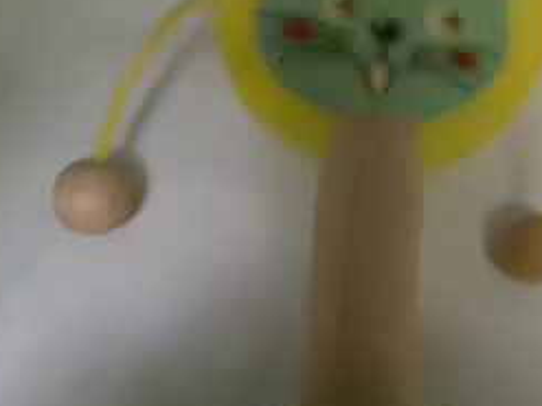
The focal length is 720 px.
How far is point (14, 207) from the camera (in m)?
0.120
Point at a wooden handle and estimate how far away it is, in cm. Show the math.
Pixel: (360, 347)
Edges: (306, 348), (416, 357)
Apparent size = sqrt((416 - 306)^2 + (357 - 348)^2) = 110 px
Actual size: about 1.5 cm
Distance = focal length * actual size / apparent size = 720 * 1.5 / 110 = 9.8 cm
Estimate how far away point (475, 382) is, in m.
0.125
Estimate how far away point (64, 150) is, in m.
0.125
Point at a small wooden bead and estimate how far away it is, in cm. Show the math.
Pixel: (93, 194)
Edges: (69, 164), (111, 228)
Apparent size = sqrt((111 - 69)^2 + (228 - 164)^2) = 77 px
Actual size: about 1.3 cm
Distance = focal length * actual size / apparent size = 720 * 1.3 / 77 = 12.2 cm
